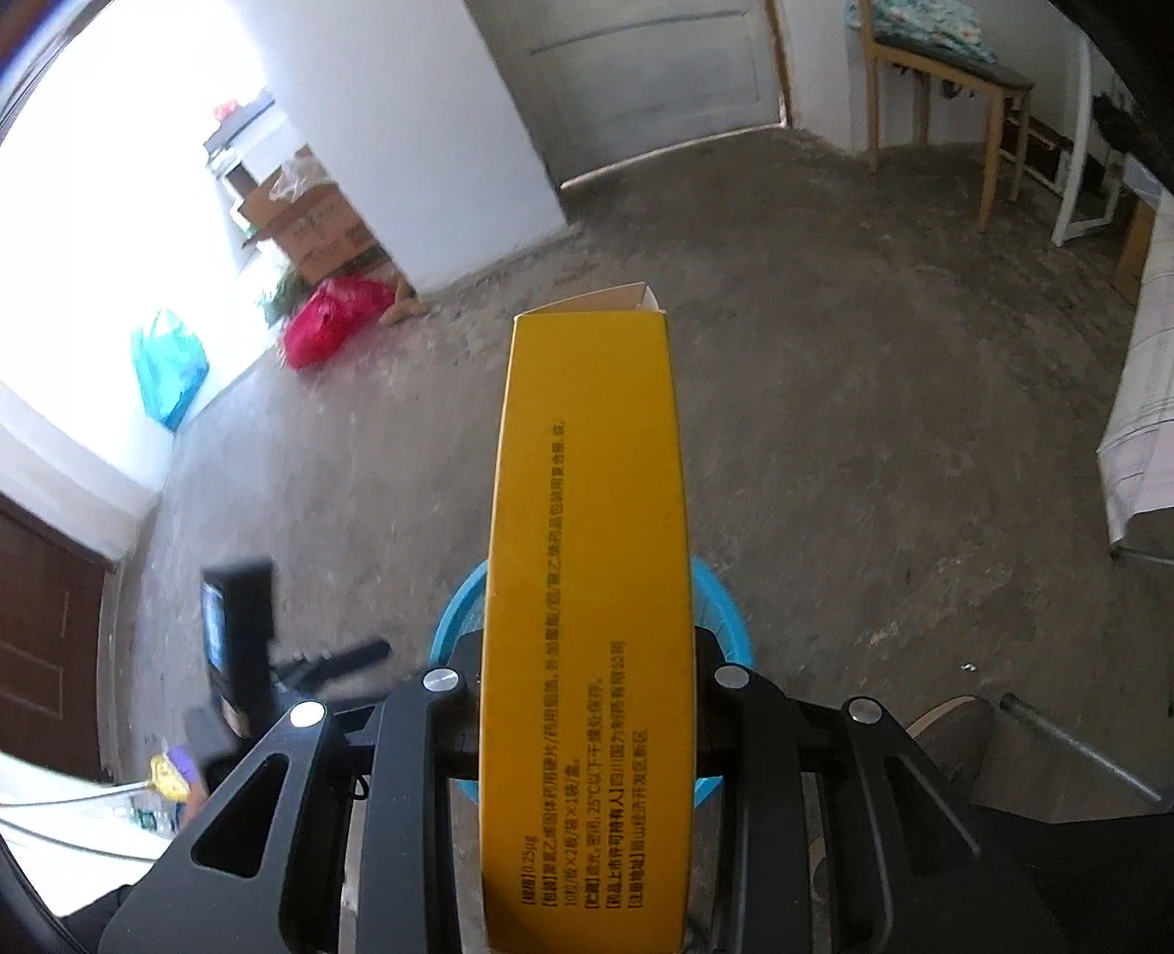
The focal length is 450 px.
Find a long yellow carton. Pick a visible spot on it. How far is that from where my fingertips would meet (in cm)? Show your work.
Where the fingertips would meet: pixel (586, 609), depth ≈ 12.9 cm
Long yellow carton: pixel (587, 551), depth ≈ 6.7 cm
Ahead = object depth - fingertip depth = 6.7 - 12.9 = -6.2 cm
Right of the fingertips ≈ 0.0 cm
Down from the fingertips ≈ -2.7 cm
Distance = √(ahead² + right² + down²) = √((-6.2)² + 0.0² + (-2.7)²) = 6.8 cm
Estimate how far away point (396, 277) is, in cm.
109.4
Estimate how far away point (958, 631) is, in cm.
38.8
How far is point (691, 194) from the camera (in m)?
0.901
